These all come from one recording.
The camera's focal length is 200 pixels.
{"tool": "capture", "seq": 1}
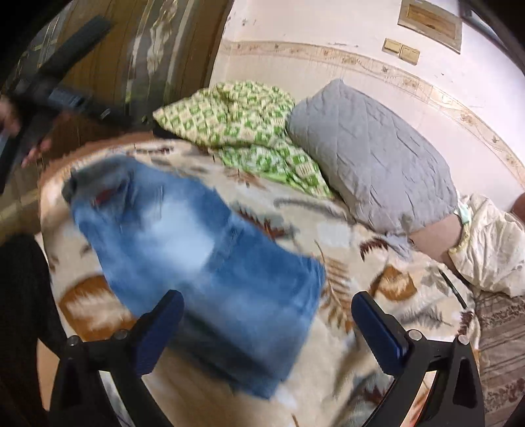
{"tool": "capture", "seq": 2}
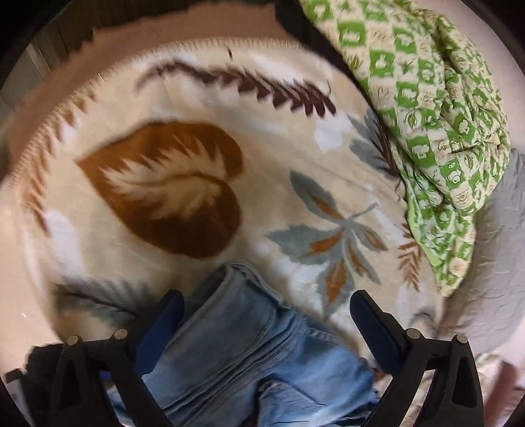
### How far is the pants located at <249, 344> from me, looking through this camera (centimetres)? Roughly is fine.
15 cm

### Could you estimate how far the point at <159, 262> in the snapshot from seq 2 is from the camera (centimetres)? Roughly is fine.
14 cm

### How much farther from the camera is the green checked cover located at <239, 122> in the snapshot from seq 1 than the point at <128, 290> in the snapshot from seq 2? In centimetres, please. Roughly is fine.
41 cm

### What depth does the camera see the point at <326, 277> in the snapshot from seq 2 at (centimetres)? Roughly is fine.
20 cm

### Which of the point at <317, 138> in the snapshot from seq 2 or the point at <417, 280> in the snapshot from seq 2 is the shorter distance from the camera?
the point at <317, 138> in the snapshot from seq 2

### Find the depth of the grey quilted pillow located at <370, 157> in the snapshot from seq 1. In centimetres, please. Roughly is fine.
46 cm

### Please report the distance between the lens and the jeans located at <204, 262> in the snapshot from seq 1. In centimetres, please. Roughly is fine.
25 cm

